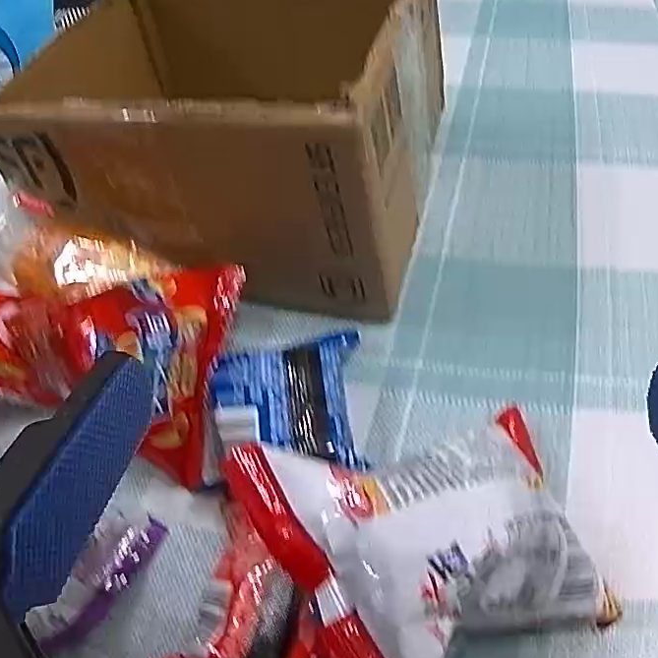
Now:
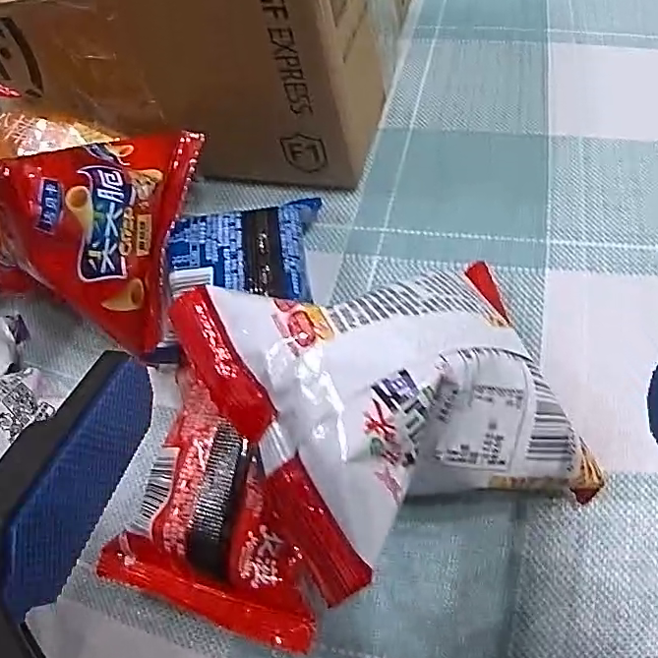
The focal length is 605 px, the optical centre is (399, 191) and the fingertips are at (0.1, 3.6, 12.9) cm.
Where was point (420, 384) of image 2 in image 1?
[469, 557]
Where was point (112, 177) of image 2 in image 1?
[159, 321]
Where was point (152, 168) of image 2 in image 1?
[196, 308]
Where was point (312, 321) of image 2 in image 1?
[368, 493]
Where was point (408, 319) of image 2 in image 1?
[457, 493]
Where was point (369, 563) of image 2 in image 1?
out of view
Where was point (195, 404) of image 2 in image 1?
[243, 538]
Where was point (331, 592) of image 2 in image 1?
out of view
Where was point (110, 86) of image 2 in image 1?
[148, 209]
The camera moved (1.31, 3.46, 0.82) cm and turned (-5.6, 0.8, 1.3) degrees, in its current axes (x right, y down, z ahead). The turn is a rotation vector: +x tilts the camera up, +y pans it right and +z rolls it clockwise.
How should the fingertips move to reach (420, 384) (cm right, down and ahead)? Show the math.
Match in image 1: (469, 557)
Lens distortion: too large to triangulate
Estimated depth ≈ 13.1 cm
Right of the camera = (x − centre x) × depth ÷ focal length = (420 − 399) × 13.1 ÷ 605 = 0.5 cm
Down from the camera = (y − centre y) × depth ÷ focal length = (384 − 191) × 13.1 ÷ 605 = 4.2 cm
From the fingertips = (right, down, depth) − fingertips = (0.5, 4.2, 13.1) − (0.1, 3.6, 12.9) = (0.4, 0.6, 0.2) cm
Between the fingers? yes
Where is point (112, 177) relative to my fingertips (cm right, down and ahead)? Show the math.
Match in image 1: (159, 321)
Lens distortion: too large to triangulate
Estimated depth ≈ 19.8 cm
Right of the camera ≈ -10.2 cm
Down from the camera ≈ -0.5 cm
From the fingertips = (right, down, depth) − fingertips = (-10.2, -0.5, 19.8) − (0.1, 3.6, 12.9) = (-10.3, -4.1, 6.9) cm
Between the fingers? no
